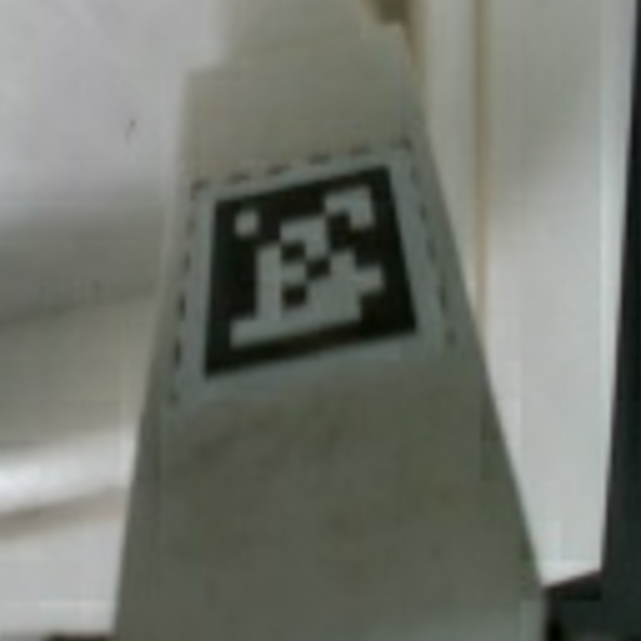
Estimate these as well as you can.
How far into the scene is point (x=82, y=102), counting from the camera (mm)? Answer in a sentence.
It's 135 millimetres away.
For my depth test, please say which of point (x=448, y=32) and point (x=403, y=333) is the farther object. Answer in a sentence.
I'd go with point (x=448, y=32).
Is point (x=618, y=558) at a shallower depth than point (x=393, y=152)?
No.
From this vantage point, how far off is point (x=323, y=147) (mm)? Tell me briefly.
Approximately 94 millimetres.
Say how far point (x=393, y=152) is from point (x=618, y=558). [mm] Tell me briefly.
Approximately 107 millimetres.
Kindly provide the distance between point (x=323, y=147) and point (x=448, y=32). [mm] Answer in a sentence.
I get 26 millimetres.
